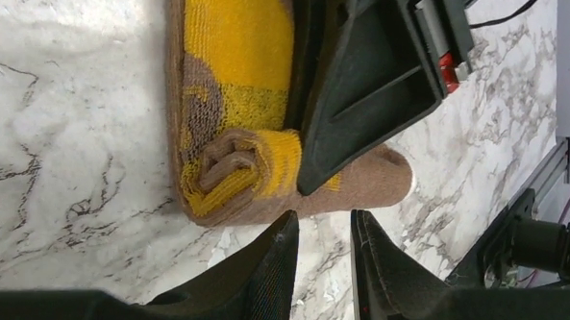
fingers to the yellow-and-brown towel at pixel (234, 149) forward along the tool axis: 1.4 inches
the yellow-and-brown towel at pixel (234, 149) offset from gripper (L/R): left: 1.5 inches
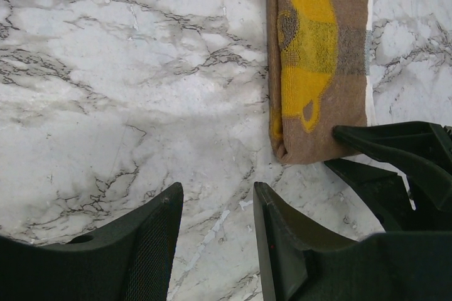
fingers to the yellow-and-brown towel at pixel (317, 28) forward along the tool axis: 6.5 inches
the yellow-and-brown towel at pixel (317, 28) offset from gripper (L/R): right: 3.5 inches
